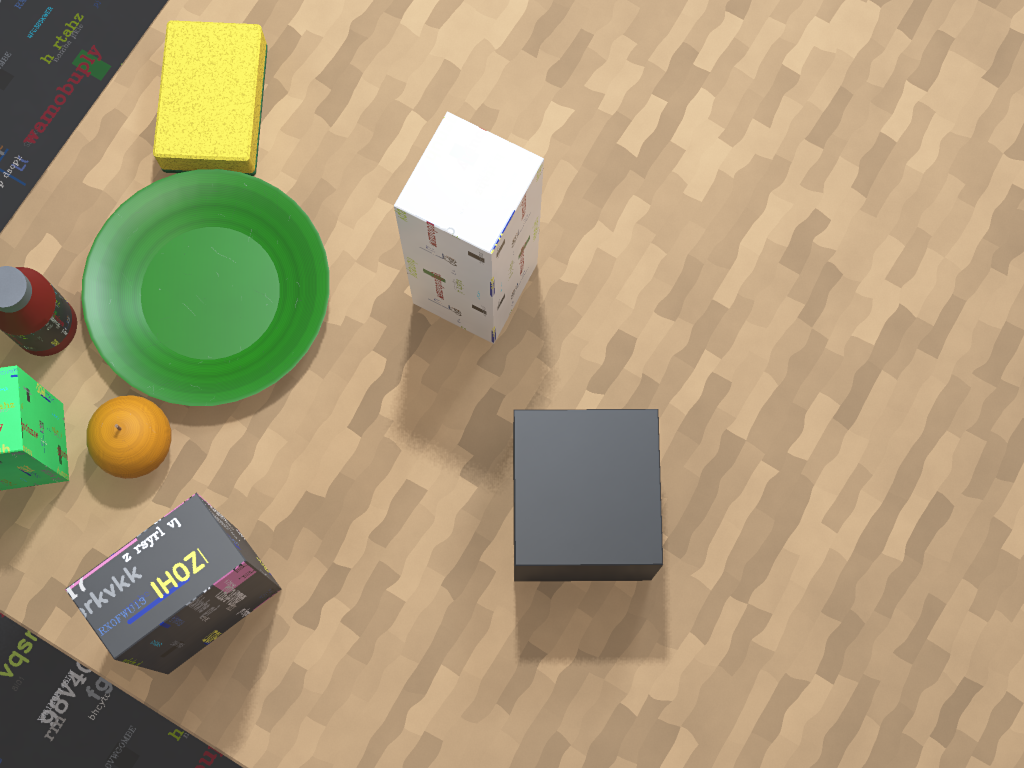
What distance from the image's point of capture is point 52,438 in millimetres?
1121

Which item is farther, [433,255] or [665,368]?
[665,368]

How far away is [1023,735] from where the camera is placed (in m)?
1.112

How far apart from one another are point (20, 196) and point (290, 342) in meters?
1.162

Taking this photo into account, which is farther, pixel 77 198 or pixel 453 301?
pixel 77 198

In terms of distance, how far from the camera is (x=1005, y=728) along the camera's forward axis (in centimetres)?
111.3

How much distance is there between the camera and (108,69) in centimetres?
222.3

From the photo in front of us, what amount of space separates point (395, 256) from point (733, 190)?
0.266 m

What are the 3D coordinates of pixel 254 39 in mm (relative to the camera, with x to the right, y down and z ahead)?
(-197, -264, 1199)

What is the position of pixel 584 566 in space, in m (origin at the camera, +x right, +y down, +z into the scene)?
(0.049, 0.123, 1.053)

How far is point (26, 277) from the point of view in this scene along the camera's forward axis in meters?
1.098

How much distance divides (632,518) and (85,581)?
35.8cm

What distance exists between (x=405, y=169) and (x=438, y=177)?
23.4 centimetres

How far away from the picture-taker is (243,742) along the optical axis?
1.108 m

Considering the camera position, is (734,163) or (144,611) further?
(734,163)

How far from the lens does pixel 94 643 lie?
44.27 inches

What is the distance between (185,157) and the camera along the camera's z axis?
117.8 centimetres
